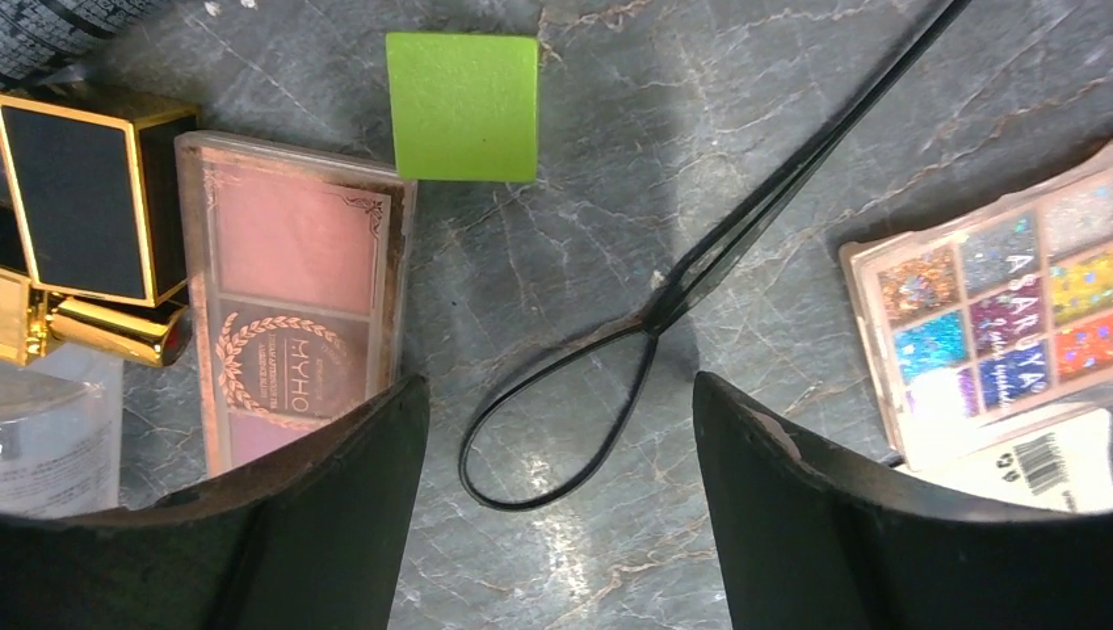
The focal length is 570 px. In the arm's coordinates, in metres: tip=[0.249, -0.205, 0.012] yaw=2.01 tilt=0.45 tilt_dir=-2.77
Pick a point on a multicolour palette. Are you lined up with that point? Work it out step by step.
Multicolour palette: at (979, 292)
Where the gripper would land: (557, 381)
Gap right in the picture ≈ 0.103 m
Gap up in the picture ≈ 0.027 m
Picture right, in the arm's axes = (cos(yaw), sin(yaw)) = (cos(2.01), sin(2.01)) = (-0.425, 0.905)
Picture up, in the arm's axes = (-sin(yaw), cos(yaw)) = (-0.905, -0.425)
Move = gap right * picture right + gap up * picture up = 0.103 * (-0.425, 0.905) + 0.027 * (-0.905, -0.425) = (-0.068, 0.082) m
New position = tip + move = (0.249, -0.205) + (-0.068, 0.082) = (0.181, -0.123) m
Length of the move = sqrt((-0.068)^2 + 0.082^2) = 0.107 m
Lined up (within 0.02 m)? 0.107 >= 0.02, so no
